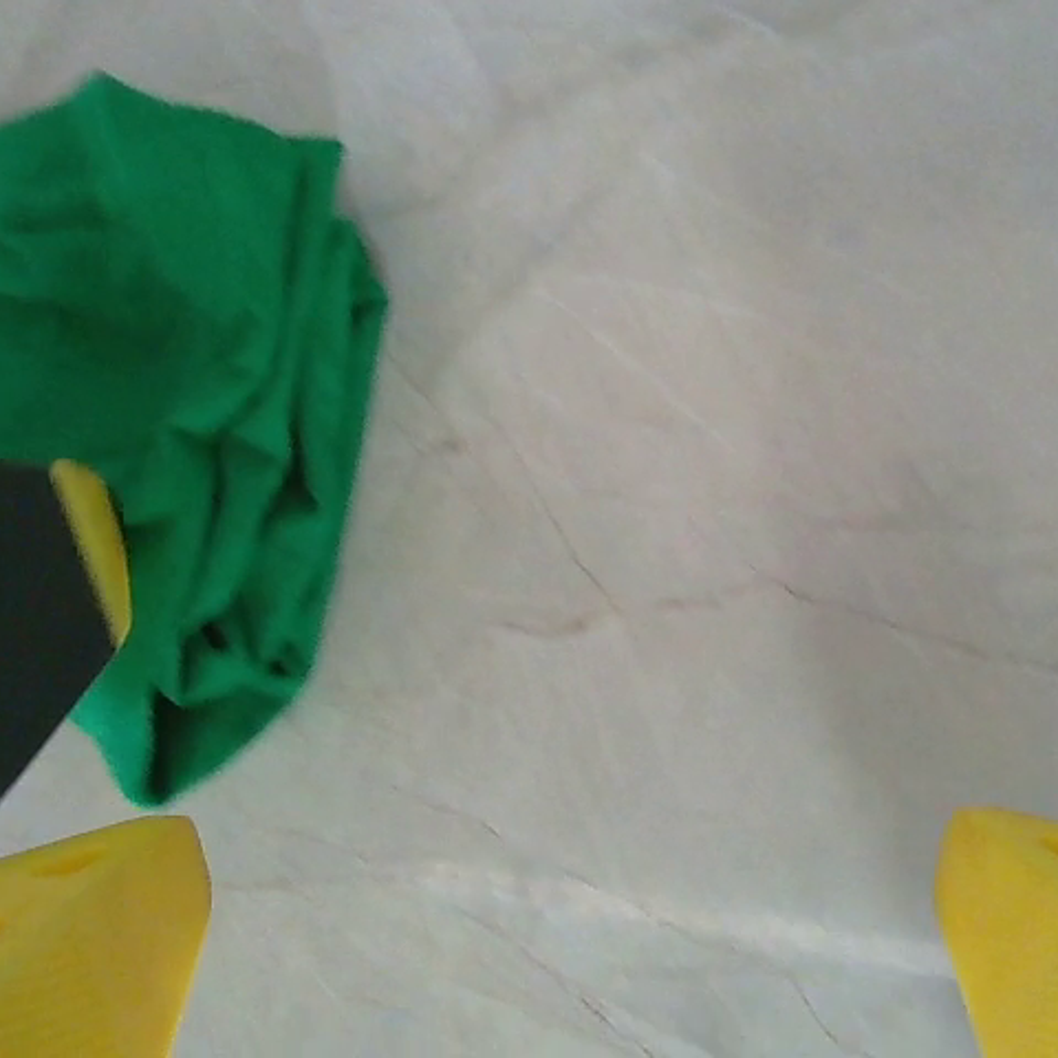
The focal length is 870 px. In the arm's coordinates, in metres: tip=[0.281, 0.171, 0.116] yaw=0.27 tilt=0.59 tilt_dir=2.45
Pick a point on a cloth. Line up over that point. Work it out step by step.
Cloth: at (115, 281)
Where the gripper would land: (737, 696)
Offset right in the image ≈ -0.135 m
Offset up in the image ≈ 0.097 m
Image right, in the arm's axes = (cos(yaw), sin(yaw)) = (cos(0.27), sin(0.27)) = (0.964, 0.267)
Image up, in the arm's axes = (-sin(yaw), cos(yaw)) = (-0.267, 0.964)
Move = offset right · image right + offset up · image up = -0.135 · (0.964, 0.267) + 0.097 · (-0.267, 0.964) = (-0.156, 0.057) m
Goal = tip + move = (0.281, 0.171) + (-0.156, 0.057) = (0.125, 0.228) m
Length of the move = √((-0.156)² + 0.057²) = 0.166 m
Lined up before the move (within 0.02 m)? 0.166 ≥ 0.02, so no
